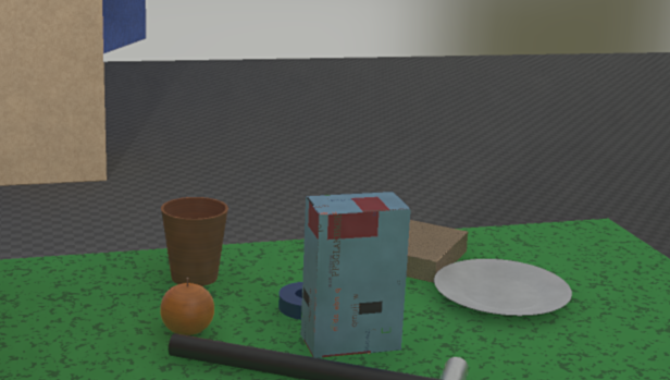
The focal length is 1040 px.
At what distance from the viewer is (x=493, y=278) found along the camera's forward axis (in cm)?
138.5

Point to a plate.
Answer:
[503,286]

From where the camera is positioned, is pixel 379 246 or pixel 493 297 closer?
pixel 379 246

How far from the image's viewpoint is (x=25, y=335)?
46.50 inches

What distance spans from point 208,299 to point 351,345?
172 mm

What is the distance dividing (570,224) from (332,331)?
1.945 ft

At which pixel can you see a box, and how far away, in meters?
[433, 249], 1.399 meters

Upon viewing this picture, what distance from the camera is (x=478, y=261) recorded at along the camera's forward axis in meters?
1.411

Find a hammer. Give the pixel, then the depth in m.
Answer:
(334, 372), 1.090 m

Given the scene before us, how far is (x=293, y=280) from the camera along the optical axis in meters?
1.360

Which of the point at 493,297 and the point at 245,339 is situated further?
the point at 493,297

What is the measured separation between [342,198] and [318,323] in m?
0.140

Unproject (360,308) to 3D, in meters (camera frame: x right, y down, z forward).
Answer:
(0.028, 0.132, 1.154)

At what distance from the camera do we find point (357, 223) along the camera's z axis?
3.672ft

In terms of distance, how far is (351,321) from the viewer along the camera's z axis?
3.794ft

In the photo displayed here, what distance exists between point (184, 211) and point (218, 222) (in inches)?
3.04

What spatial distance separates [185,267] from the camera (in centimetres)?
131.5

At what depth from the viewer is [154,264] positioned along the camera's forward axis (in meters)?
1.392

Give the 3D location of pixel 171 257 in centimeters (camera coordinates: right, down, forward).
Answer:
(-20.9, 8.6, 132.3)

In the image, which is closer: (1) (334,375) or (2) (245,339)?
(1) (334,375)
